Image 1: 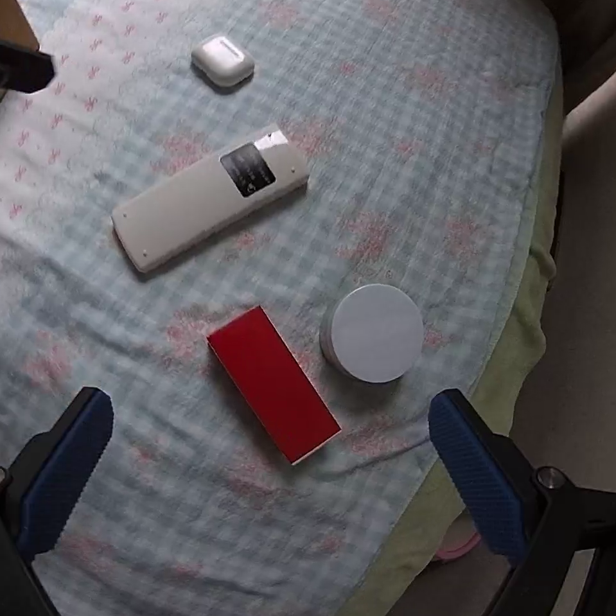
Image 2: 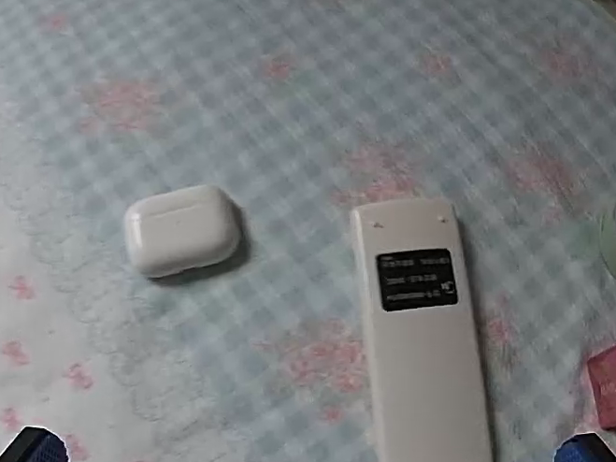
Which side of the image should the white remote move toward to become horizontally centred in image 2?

left

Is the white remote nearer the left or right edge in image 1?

left

